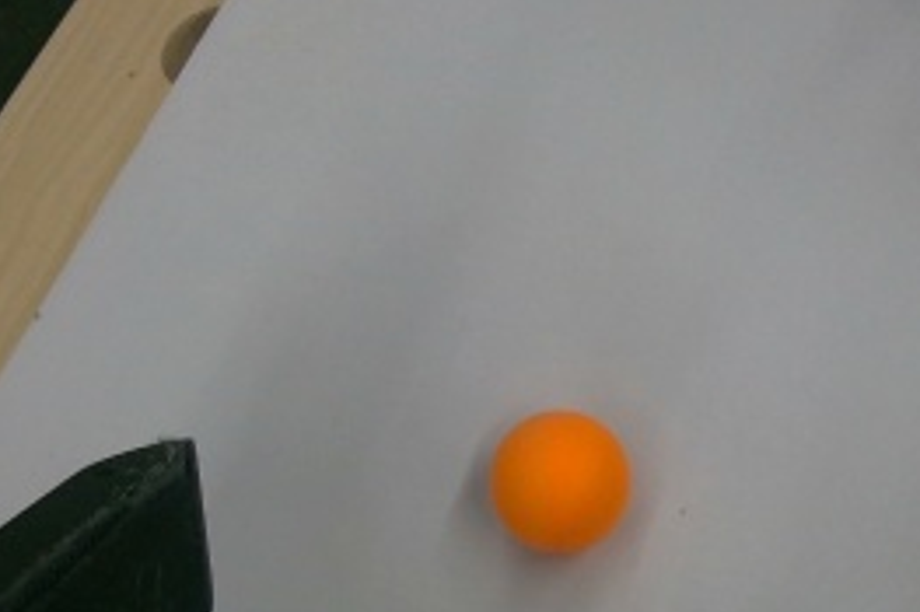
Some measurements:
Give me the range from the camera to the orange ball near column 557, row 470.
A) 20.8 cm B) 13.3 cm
A) 20.8 cm
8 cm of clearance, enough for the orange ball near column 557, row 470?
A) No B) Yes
B) Yes
